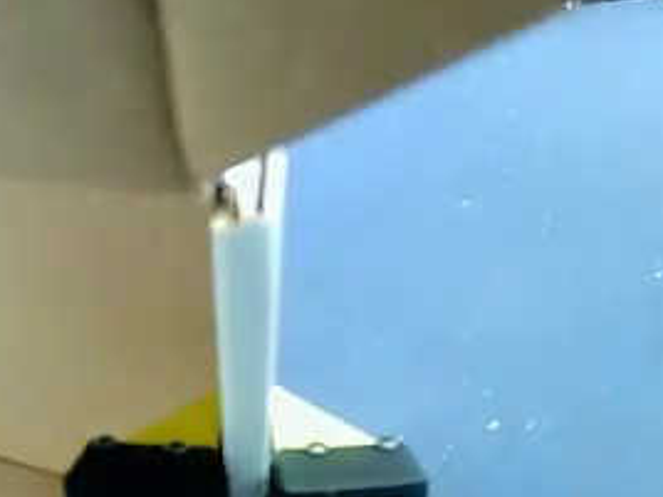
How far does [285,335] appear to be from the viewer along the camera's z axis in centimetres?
28.5

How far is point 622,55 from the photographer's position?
34.7 cm

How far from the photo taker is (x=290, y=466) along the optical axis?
0.259 feet

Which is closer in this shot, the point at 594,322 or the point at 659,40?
the point at 594,322

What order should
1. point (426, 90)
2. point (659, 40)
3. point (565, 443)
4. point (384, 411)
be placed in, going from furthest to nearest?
1. point (426, 90)
2. point (659, 40)
3. point (384, 411)
4. point (565, 443)

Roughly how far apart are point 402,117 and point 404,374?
246mm

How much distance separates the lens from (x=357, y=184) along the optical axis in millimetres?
370

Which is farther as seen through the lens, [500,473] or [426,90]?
[426,90]

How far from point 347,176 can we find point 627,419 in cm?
26.4

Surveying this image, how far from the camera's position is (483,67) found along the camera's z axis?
422 millimetres

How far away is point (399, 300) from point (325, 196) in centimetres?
12.8

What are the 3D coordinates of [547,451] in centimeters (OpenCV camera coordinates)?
(8.6, 7.9, 17.9)

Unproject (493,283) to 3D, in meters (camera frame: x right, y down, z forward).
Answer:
(0.082, 0.019, 0.254)

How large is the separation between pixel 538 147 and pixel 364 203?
0.123 m

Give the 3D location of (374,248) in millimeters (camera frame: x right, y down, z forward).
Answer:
(26, 0, 311)

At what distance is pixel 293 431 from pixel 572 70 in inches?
14.80

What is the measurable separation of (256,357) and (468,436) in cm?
16.4

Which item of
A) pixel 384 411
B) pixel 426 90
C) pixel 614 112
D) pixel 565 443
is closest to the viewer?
pixel 565 443

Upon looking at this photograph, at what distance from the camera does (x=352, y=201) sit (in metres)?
0.356

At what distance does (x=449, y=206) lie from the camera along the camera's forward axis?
1.020 ft

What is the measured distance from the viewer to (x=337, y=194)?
0.369 meters

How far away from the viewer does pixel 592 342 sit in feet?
0.670
